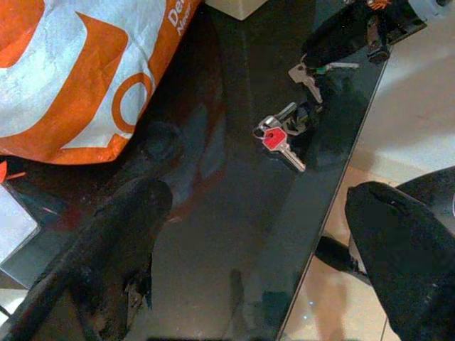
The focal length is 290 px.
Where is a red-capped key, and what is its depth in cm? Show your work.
Pixel: (275, 136)
Endpoints: (265, 130), (305, 169)
Apparent span = √((305 − 265)² + (169 − 130)²) = 56 px
True span ≈ 5.4 cm
Depth = focal length × true span / apparent span = 290 × 5.4 / 56 = 28.0 cm
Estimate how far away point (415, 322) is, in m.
0.067
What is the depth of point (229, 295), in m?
0.240
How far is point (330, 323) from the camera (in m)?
0.818
